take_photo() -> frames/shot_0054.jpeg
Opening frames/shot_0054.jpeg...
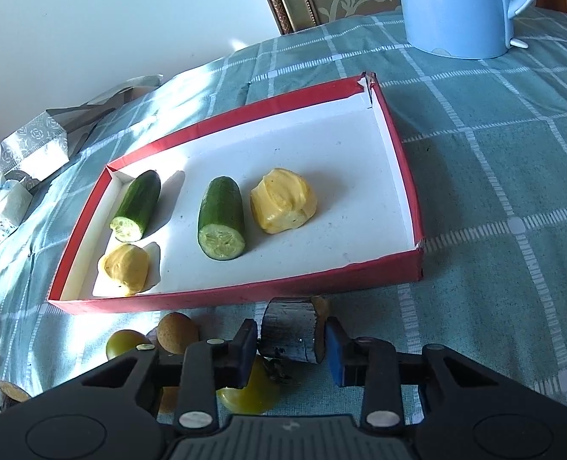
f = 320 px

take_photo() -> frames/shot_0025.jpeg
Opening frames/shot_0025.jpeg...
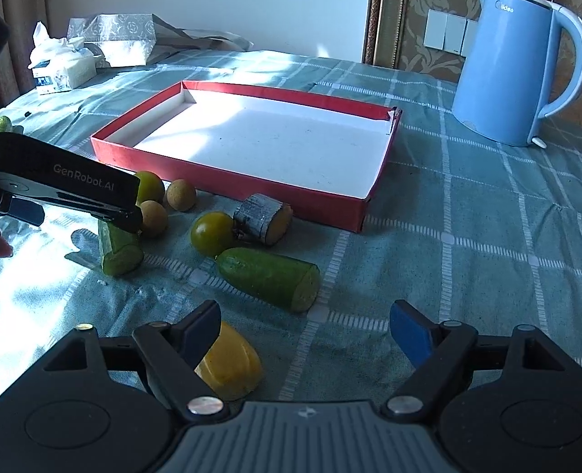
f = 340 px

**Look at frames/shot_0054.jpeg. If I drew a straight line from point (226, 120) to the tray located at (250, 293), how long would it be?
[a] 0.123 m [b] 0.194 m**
[b]

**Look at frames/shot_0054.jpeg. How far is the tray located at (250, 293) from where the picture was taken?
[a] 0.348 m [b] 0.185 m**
[b]

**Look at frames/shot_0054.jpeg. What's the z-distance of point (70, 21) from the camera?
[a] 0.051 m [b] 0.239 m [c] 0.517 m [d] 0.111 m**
[c]

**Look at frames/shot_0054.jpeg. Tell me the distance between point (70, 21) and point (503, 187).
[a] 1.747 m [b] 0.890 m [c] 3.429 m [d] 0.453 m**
[b]

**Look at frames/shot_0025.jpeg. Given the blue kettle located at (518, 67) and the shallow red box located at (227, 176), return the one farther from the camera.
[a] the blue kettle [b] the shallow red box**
[a]

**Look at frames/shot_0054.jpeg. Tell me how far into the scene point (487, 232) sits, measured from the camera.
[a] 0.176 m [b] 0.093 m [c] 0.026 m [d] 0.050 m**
[a]

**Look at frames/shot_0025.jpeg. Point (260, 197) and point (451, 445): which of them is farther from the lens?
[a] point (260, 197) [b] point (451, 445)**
[a]

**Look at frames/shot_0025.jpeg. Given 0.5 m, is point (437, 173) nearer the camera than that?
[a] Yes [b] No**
[a]

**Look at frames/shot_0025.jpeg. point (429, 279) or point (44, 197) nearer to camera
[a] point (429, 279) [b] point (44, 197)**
[b]

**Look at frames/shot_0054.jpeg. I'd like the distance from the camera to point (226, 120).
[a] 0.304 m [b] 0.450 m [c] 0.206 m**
[a]

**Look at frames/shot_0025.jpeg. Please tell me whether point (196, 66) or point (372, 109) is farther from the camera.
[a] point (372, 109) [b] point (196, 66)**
[b]

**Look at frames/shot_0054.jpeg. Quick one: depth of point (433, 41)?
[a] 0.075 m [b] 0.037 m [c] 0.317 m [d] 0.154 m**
[c]

